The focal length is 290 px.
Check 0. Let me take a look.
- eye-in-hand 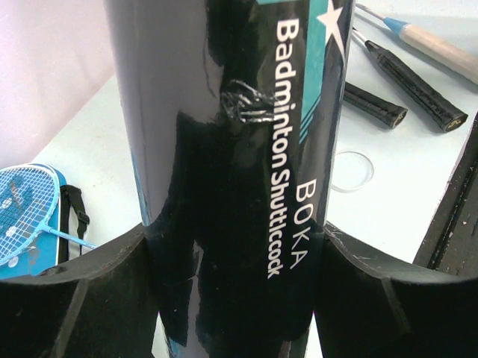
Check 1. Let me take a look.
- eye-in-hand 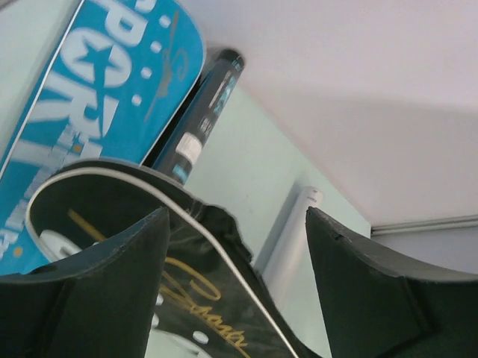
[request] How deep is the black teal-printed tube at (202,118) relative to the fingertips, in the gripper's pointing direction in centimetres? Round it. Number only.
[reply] 36
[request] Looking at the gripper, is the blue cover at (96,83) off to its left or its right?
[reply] left
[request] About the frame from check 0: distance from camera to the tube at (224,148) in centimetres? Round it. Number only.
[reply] 7
